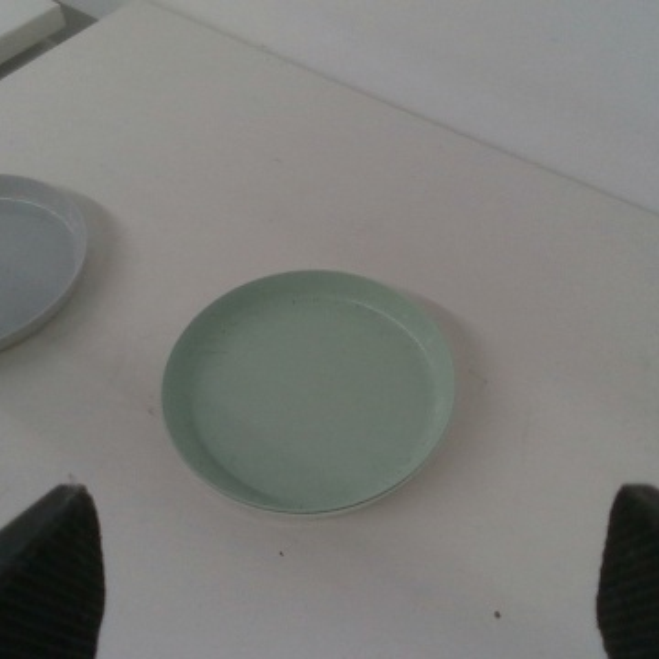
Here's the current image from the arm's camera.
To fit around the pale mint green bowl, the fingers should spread 185 millimetres.
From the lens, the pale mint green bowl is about 546 millimetres away.
